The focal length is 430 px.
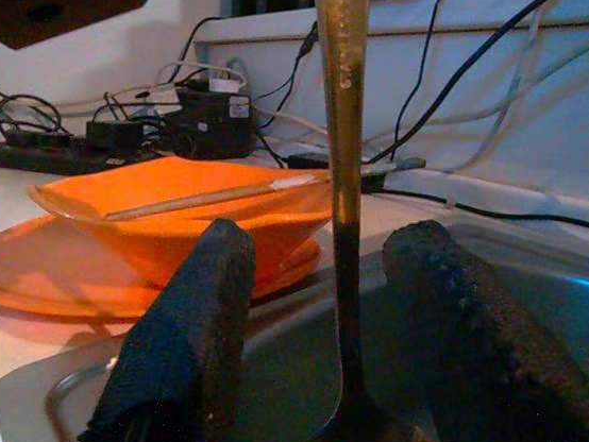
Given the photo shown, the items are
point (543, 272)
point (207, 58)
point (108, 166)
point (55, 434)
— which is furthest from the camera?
point (207, 58)

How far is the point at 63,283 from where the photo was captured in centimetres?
25.8

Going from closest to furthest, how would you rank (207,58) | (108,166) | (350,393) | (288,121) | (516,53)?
(350,393), (516,53), (108,166), (288,121), (207,58)

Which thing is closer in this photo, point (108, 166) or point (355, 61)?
point (355, 61)

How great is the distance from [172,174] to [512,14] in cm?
35.0

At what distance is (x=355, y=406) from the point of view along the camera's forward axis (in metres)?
0.097

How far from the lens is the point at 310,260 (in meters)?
0.292

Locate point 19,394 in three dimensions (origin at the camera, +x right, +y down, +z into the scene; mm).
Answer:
(-113, 71, 174)

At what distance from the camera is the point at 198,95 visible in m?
0.686

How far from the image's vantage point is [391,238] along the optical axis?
105 mm

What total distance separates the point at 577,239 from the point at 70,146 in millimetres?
615

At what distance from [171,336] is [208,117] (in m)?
0.658

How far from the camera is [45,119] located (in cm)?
70.8

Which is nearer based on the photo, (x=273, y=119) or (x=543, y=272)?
(x=543, y=272)

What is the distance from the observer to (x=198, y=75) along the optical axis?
2.681ft

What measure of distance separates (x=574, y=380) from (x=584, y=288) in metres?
0.346

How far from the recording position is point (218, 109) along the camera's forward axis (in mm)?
685

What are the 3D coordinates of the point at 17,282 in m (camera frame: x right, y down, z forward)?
(-0.165, 0.036, 0.252)

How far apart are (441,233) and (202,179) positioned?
0.278m

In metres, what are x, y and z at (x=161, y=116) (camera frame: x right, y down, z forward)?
(-0.223, -0.175, 0.707)

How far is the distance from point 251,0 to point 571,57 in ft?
1.896

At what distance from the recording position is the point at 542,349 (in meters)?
0.062

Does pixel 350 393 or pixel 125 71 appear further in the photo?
pixel 125 71
